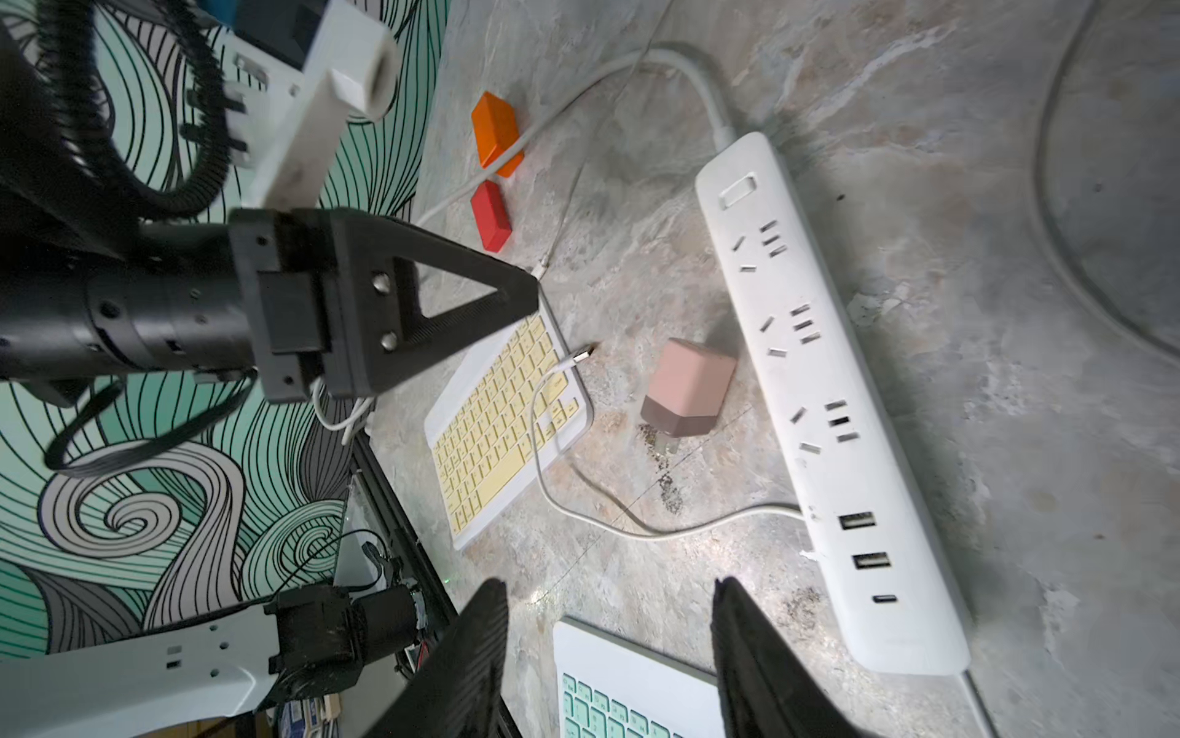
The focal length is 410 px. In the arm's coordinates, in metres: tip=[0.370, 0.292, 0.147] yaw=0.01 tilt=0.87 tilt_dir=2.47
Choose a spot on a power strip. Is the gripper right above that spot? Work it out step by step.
Power strip: pixel (882, 562)
Going straight down, the gripper lands at: (806, 489)
Gap right in the image ≈ 0.035 m
Gap up in the image ≈ -0.016 m
Image right, in the arm's axes = (cos(yaw), sin(yaw)) = (cos(0.01), sin(0.01)) = (1.000, 0.010)
Image up, in the arm's axes = (-sin(yaw), cos(yaw)) = (-0.010, 1.000)
Move = gap right · image right + gap up · image up = 0.035 · (1.000, 0.010) + (-0.016) · (-0.010, 1.000) = (0.035, -0.016) m
New position = tip + move = (0.370, 0.292) + (0.035, -0.016) = (0.405, 0.276) m
Distance to move = √(0.035² + (-0.016)²) = 0.038 m
Lined up (within 0.02 m)? 0.038 ≥ 0.02, so no
